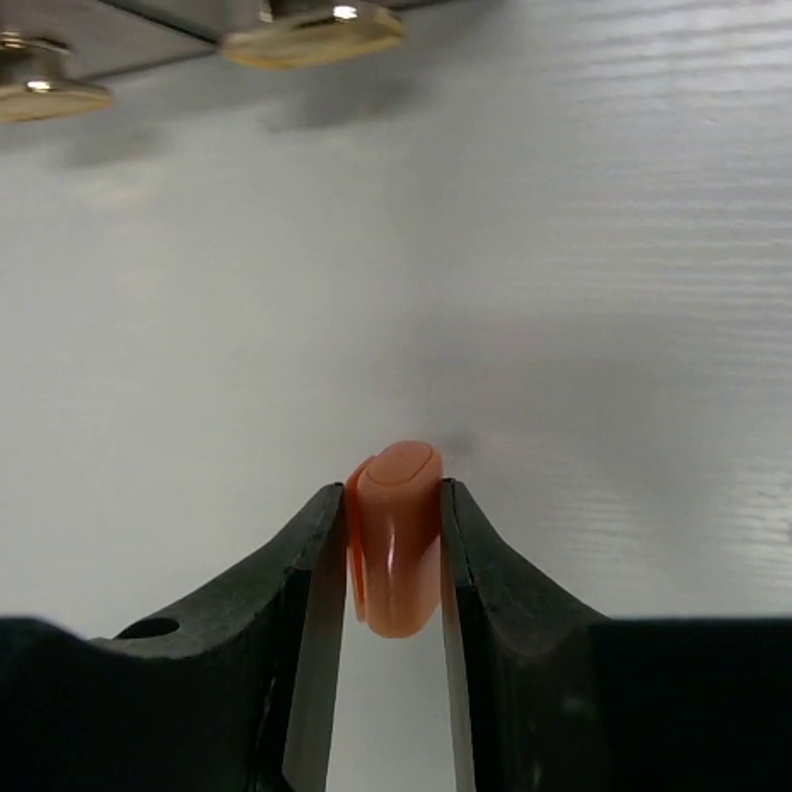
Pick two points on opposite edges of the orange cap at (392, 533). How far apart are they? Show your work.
True span ≈ 4.2 cm
Opposite edges: (390, 637), (395, 444)
Span in the image = sqrt((395 - 390)^2 + (637 - 444)^2) = 193 px
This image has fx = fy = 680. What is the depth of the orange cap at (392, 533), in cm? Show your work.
Distance = focal length * true span / span in the image = 680 * 4.2 / 193 = 14.8 cm
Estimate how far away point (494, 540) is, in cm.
10.8
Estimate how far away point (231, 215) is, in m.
0.20
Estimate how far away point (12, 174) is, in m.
0.22
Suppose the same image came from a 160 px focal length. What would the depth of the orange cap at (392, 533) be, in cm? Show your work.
Distance = focal length * true span / span in the image = 160 * 4.2 / 193 = 3.5 cm
